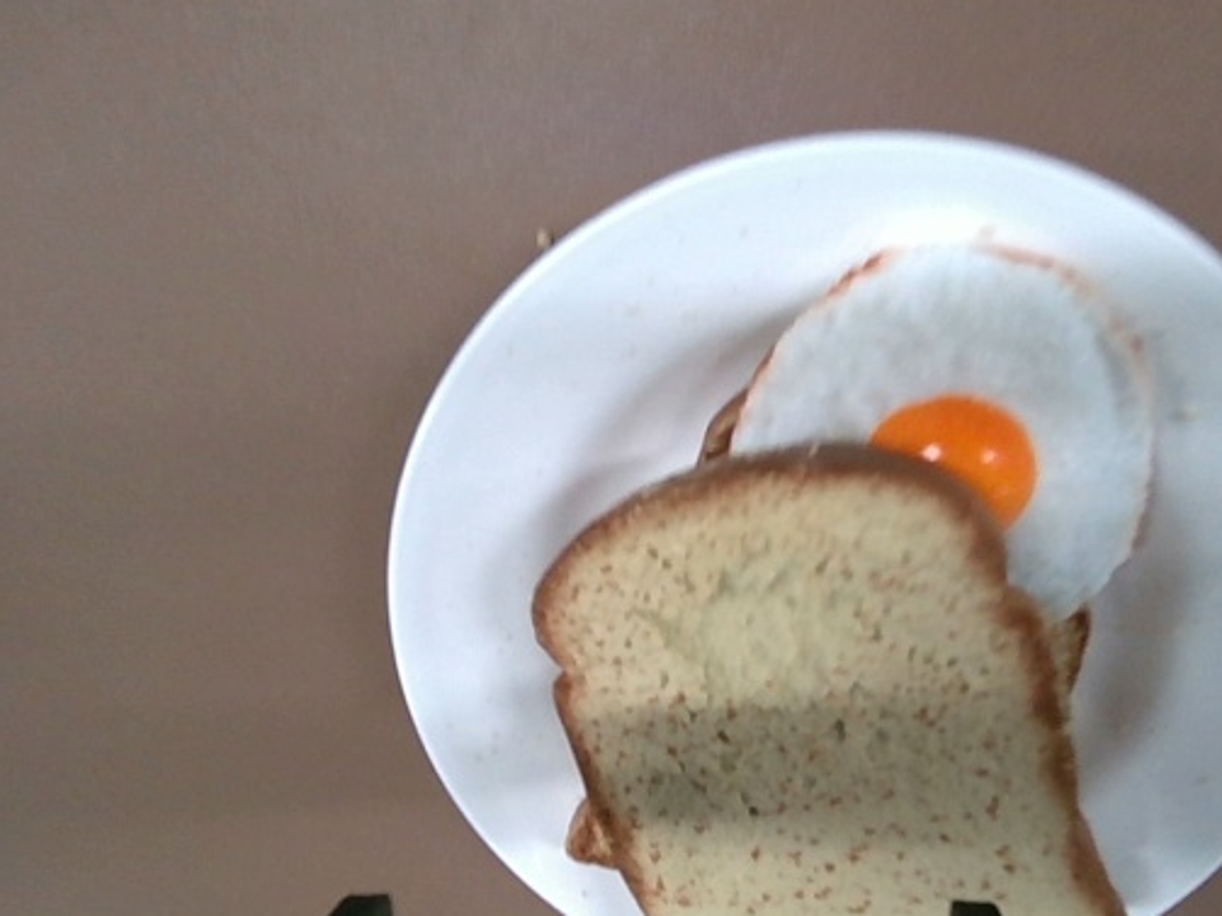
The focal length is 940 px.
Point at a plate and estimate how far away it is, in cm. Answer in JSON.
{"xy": [542, 433], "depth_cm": 21.1}
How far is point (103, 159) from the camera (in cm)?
22.0
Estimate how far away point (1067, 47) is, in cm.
20.2
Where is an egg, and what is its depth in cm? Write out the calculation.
Pixel: (980, 421)
Edges: (805, 309), (1148, 488)
Span in the image = √((1148 − 805)² + (488 − 309)²) = 387 px
Actual span ≈ 8.4 cm
Depth = focal length × actual span ÷ span in the image = 940 × 8.4 ÷ 387 = 20.4 cm
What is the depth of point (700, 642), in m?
0.192
